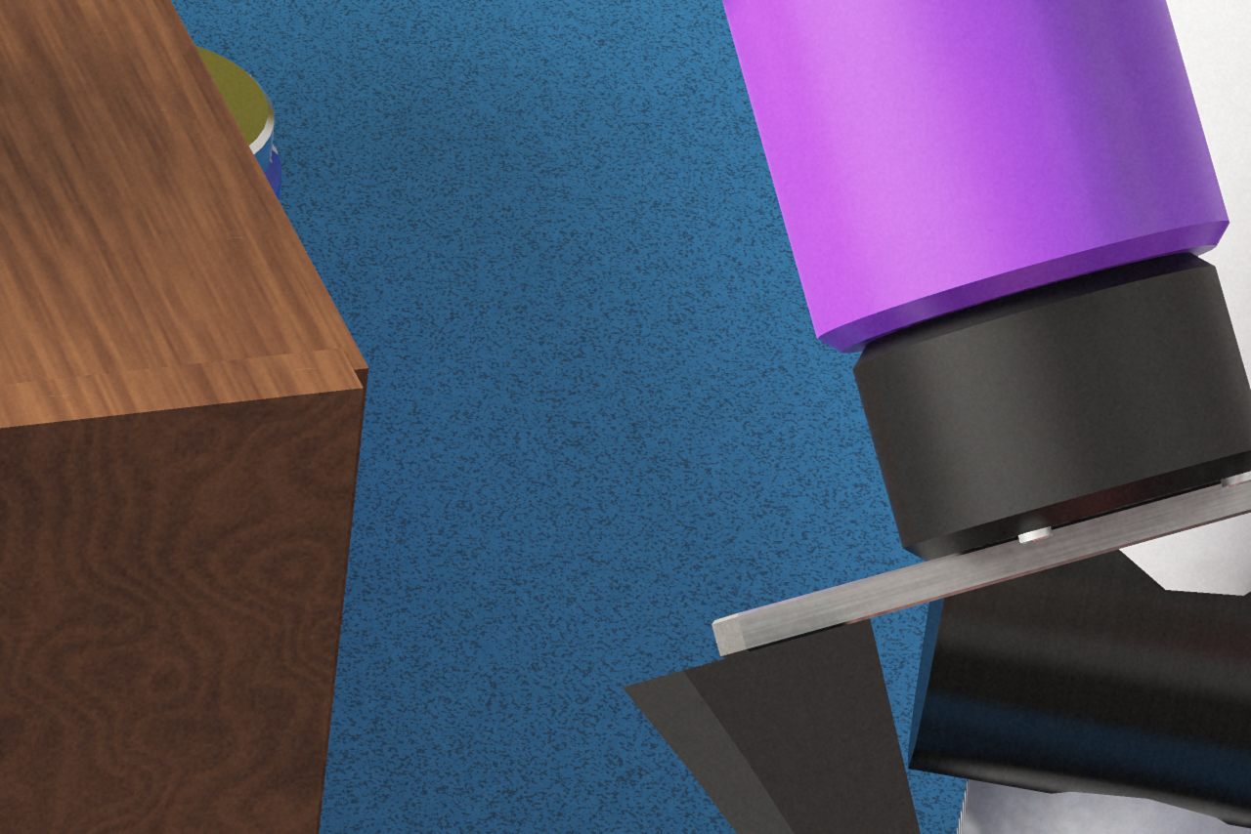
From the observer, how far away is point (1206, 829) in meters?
1.14

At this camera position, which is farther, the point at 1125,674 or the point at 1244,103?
the point at 1125,674

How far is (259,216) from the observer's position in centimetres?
100.6

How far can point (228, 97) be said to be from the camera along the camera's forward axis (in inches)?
54.57

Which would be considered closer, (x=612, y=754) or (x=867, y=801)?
(x=867, y=801)

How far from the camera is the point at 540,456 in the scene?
145.9 cm

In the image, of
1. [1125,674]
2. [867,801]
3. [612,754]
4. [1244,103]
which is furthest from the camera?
[612,754]

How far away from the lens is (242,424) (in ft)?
3.12

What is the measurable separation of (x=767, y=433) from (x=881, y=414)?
0.76 meters

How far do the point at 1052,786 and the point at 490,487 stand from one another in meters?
0.34

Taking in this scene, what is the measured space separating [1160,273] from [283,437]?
0.938 ft

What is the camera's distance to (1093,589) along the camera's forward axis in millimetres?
1095

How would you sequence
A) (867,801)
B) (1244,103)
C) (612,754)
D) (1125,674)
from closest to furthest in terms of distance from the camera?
(867,801) < (1244,103) < (1125,674) < (612,754)

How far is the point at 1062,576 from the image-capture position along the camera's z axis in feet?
3.59

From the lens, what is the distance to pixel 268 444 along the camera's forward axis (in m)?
0.96

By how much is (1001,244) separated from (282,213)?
12.94 inches

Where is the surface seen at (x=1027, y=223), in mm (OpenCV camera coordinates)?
(59, -29, 705)

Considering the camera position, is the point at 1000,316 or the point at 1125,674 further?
the point at 1125,674

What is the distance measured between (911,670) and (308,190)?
295 mm

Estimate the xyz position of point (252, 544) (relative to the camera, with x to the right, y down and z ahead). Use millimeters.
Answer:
(-76, 26, 972)

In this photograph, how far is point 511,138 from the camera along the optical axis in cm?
160.8

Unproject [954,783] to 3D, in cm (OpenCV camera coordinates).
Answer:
(9.3, 10.4, 135.2)

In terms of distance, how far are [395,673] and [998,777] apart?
27.5 cm
